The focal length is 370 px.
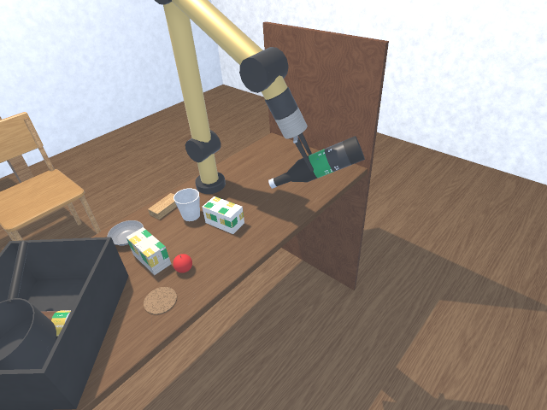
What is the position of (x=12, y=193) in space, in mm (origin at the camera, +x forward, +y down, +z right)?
(2187, -68, -1542)

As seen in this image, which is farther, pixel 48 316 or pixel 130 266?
pixel 130 266

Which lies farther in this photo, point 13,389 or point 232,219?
point 232,219

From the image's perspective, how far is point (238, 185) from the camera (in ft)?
5.00

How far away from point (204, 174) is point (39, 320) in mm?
753

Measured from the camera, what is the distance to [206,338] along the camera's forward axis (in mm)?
1887

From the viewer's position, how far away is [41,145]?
7.393 ft

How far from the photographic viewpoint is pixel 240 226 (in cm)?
132.4

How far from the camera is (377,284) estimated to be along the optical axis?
209.8 centimetres

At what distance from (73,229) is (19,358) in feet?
6.47

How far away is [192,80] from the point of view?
4.021 feet

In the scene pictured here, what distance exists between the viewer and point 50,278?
3.824ft

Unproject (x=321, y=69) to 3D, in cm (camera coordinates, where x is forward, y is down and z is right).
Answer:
(147.4, -53.9, 19.2)

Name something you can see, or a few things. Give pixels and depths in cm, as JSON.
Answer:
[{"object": "box", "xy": [149, 250], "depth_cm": 113.7}, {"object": "block", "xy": [162, 207], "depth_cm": 139.0}, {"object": "cup", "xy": [190, 208], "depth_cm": 131.7}, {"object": "bottle", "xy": [322, 163], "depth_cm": 110.1}]

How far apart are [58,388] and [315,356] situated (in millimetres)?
1233

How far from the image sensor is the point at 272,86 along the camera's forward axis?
988 millimetres

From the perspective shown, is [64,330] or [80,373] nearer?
[64,330]

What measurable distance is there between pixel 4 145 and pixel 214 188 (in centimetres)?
148.0
